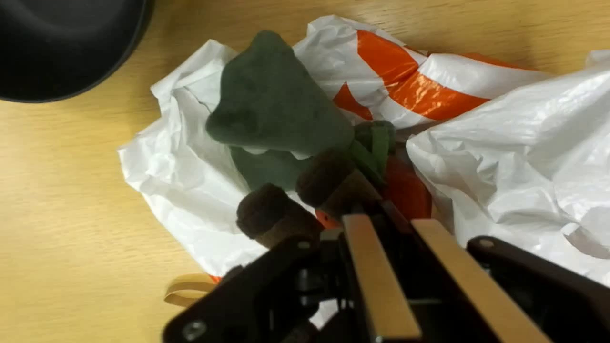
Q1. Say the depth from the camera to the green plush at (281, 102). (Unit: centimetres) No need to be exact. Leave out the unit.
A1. 19

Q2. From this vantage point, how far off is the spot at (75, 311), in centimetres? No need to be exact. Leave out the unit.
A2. 39

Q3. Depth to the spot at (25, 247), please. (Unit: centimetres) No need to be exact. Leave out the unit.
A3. 35

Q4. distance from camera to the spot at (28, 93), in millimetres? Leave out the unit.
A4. 224

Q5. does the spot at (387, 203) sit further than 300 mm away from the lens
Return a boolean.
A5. False

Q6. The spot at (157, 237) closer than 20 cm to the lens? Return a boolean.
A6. False

